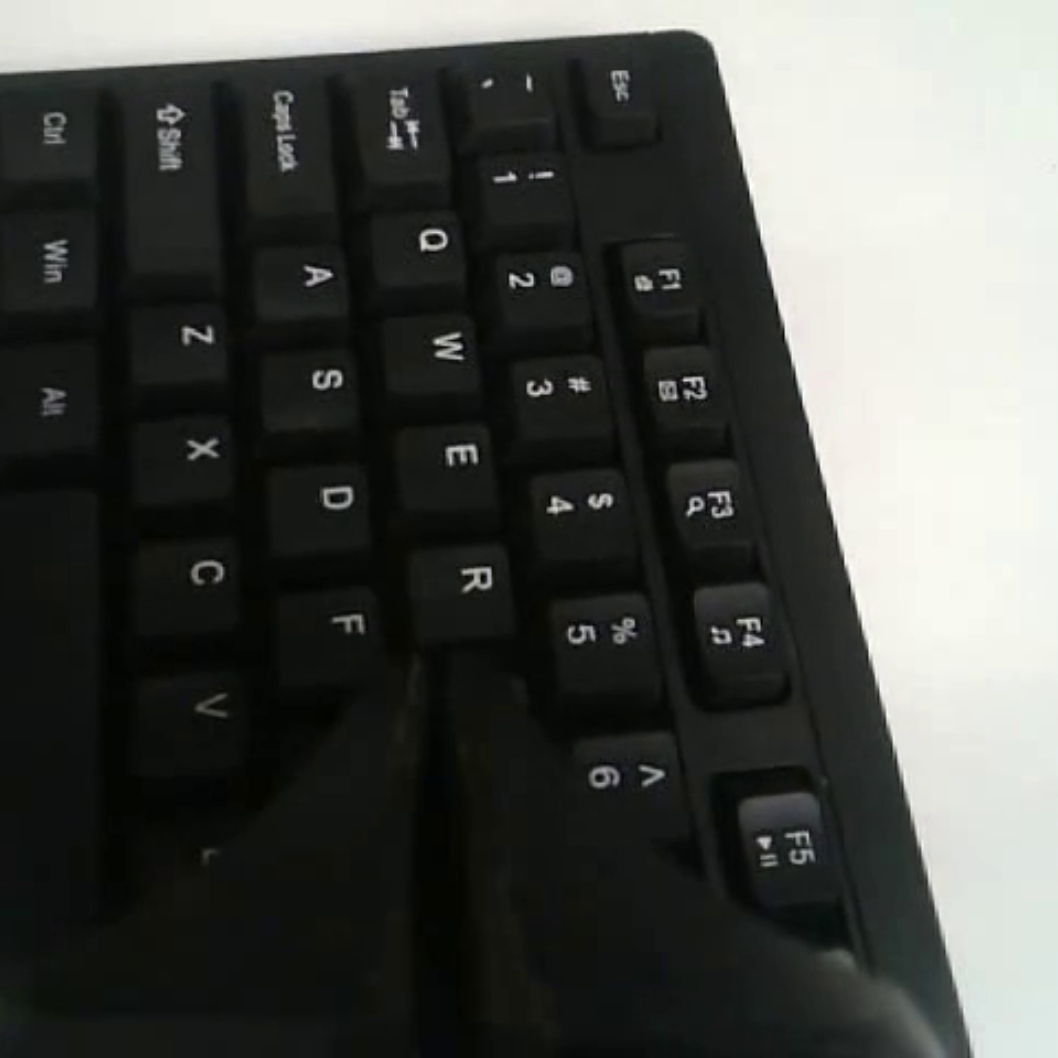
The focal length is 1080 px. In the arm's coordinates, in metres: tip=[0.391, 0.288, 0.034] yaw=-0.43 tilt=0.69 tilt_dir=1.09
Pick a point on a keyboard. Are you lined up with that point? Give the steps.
Keyboard: at (190, 331)
Where the gripper would land if it went straight down: (419, 799)
Error right in the image ≈ -0.036 m
Error up in the image ≈ 0.068 m
Image right, in the arm's axes = (cos(yaw), sin(yaw)) = (cos(-0.43), sin(-0.43)) = (0.909, -0.417)
Image up, in the arm's axes = (-sin(yaw), cos(yaw)) = (0.417, 0.909)
Move = error right × image right + error up × image up = -0.036 × (0.909, -0.417) + 0.068 × (0.417, 0.909) = (-0.004, 0.077) m
New position = tip + move = (0.391, 0.288) + (-0.004, 0.077) = (0.387, 0.365) m
Length of the move = √((-0.004)² + 0.077²) = 0.077 m
Lined up (within 0.02 m)? 0.077 ≥ 0.02, so no
